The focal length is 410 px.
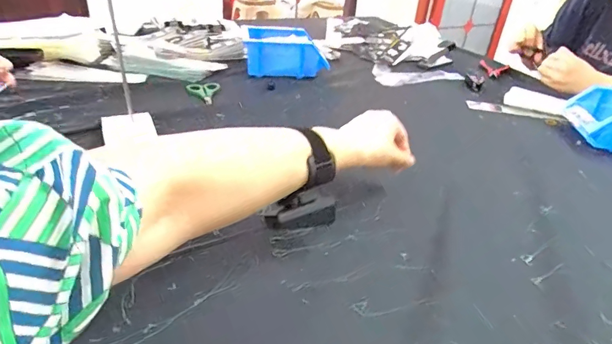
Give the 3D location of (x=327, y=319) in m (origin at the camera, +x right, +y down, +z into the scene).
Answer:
(0.019, 0.132, 0.370)

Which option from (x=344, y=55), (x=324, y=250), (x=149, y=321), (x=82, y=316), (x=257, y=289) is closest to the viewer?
(x=82, y=316)

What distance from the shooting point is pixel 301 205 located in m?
0.413

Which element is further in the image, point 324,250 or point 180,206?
point 324,250

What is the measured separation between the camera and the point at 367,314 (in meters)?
0.379

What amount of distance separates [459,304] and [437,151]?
0.325m

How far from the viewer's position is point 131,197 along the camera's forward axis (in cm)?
24.7

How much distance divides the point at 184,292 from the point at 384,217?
0.247 metres

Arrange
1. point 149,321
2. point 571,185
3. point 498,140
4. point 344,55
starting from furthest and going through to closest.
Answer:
point 344,55 → point 498,140 → point 571,185 → point 149,321

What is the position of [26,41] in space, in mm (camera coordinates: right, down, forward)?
(-590, -276, 873)

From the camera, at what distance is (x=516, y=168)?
2.049 feet

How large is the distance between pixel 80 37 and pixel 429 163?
72.9 cm

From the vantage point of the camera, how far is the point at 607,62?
101.2 centimetres

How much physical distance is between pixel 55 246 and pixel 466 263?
1.252 ft

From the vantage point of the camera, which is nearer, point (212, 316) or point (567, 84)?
point (212, 316)

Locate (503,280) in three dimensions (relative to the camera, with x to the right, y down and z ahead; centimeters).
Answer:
(20.2, 11.1, 42.4)

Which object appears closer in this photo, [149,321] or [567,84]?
[149,321]

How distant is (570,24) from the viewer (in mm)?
1083

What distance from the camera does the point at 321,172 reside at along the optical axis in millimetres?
398

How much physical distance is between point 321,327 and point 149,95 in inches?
23.38

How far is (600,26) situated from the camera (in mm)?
1025

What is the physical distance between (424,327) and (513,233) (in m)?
0.203

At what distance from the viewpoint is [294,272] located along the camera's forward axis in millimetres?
411
